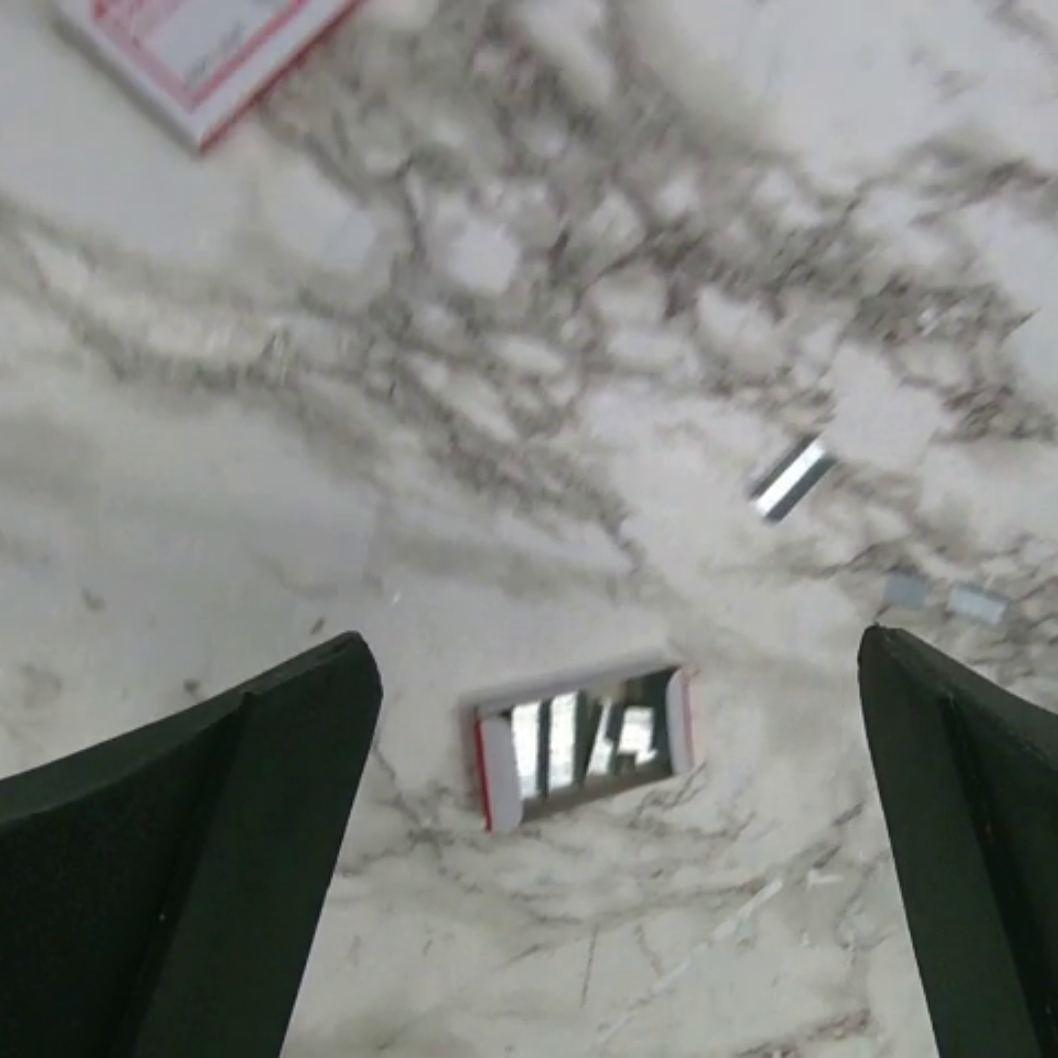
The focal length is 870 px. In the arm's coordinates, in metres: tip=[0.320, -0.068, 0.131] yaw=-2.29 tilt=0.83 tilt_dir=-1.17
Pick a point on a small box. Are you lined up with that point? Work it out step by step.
Small box: at (197, 60)
Where the gripper would land if it went straight down: (450, 545)
Offset right in the image ≈ -0.059 m
Offset up in the image ≈ 0.124 m
Image right, in the arm's axes = (cos(yaw), sin(yaw)) = (cos(-2.29), sin(-2.29)) = (-0.659, -0.752)
Image up, in the arm's axes = (-sin(yaw), cos(yaw)) = (0.752, -0.659)
Move = offset right × image right + offset up × image up = -0.059 × (-0.659, -0.752) + 0.124 × (0.752, -0.659) = (0.132, -0.037) m
Goal = tip + move = (0.320, -0.068) + (0.132, -0.037) = (0.452, -0.105) m
Length of the move = √(0.132² + (-0.037)²) = 0.137 m
Lined up (within 0.02 m)? 0.137 ≥ 0.02, so no
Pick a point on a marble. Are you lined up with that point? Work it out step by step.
Marble: at (433, 369)
Where the gripper would land if it went straight down: (450, 545)
Offset right in the image ≈ -0.003 m
Offset up in the image ≈ 0.052 m
Image right, in the arm's axes = (cos(yaw), sin(yaw)) = (cos(-2.29), sin(-2.29)) = (-0.659, -0.752)
Image up, in the arm's axes = (-sin(yaw), cos(yaw)) = (0.752, -0.659)
Move = offset right × image right + offset up × image up = -0.003 × (-0.659, -0.752) + 0.052 × (0.752, -0.659) = (0.041, -0.032) m
Goal = tip + move = (0.320, -0.068) + (0.041, -0.032) = (0.361, -0.100) m
Length of the move = √(0.041² + (-0.032)²) = 0.052 m
Lined up (within 0.02 m)? 0.052 ≥ 0.02, so no
